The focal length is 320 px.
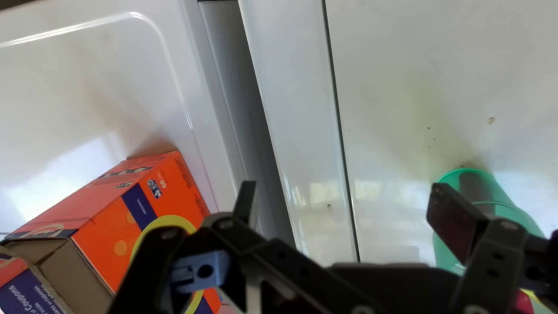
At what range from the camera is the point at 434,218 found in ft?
0.51

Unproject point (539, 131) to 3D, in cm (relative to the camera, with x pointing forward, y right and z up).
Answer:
(31.4, 25.4, 2.6)

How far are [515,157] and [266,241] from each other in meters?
0.34

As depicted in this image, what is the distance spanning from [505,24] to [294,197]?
29.1 cm

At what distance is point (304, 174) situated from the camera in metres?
0.41

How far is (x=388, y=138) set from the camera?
359 mm

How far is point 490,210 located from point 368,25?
20.1 centimetres

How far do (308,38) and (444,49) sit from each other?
132mm

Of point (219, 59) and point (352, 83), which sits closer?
point (352, 83)

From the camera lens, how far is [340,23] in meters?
0.32

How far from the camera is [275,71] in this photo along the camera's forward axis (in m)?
0.36

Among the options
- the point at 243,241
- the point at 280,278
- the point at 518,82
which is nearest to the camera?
the point at 280,278

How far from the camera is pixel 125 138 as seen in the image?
45.9 cm

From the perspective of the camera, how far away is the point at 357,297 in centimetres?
7.3

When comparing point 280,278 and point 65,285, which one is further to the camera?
point 65,285

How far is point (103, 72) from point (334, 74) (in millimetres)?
299

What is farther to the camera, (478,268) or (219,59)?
(219,59)

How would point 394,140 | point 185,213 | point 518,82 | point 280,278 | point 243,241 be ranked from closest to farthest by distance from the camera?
point 280,278
point 243,241
point 518,82
point 394,140
point 185,213

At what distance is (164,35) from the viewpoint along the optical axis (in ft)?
1.20

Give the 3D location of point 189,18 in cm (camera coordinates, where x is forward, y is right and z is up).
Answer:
(35.8, -10.3, 15.6)

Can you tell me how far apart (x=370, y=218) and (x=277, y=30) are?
0.26 metres

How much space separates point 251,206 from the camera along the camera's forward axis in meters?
0.13

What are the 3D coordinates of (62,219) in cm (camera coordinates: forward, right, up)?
(31.7, -21.6, -6.1)
